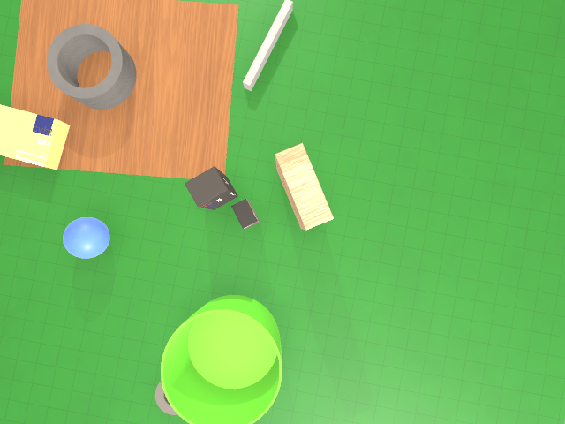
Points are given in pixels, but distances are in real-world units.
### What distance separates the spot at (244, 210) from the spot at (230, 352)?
21 cm.

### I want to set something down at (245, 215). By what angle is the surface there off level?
0°.

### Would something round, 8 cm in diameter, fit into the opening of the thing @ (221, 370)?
Yes.

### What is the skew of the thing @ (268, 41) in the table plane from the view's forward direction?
29°.

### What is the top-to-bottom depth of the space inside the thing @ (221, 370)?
10 cm.

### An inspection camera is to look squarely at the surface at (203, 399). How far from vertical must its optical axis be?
88°.

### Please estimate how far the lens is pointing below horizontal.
88°.

